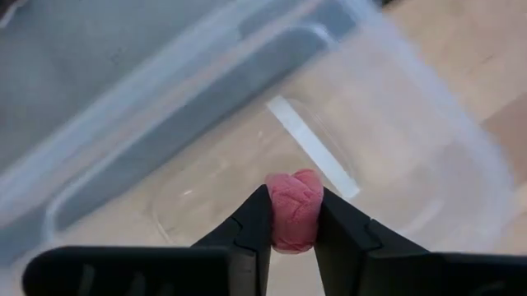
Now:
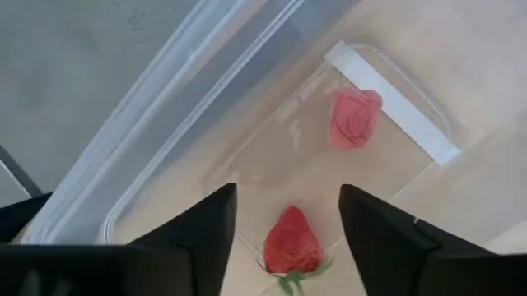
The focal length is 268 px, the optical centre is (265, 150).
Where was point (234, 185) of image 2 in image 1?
on the gripper
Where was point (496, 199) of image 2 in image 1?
hidden
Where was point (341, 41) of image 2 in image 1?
[279, 95]
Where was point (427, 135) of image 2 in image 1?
[339, 179]
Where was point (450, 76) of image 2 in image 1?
[358, 134]
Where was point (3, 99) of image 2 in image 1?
out of view
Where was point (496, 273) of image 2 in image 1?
on the gripper
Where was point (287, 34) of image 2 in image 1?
[239, 82]
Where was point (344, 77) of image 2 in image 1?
[280, 123]
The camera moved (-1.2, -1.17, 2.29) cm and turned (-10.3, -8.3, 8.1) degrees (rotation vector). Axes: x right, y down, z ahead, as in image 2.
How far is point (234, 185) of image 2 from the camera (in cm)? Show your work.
In image 1: it moves with the camera, so can't triangulate
Depth by eye: about 10.4 cm
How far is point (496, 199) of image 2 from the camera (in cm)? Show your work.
In image 1: hidden, so can't triangulate
Depth by eye: about 12.5 cm
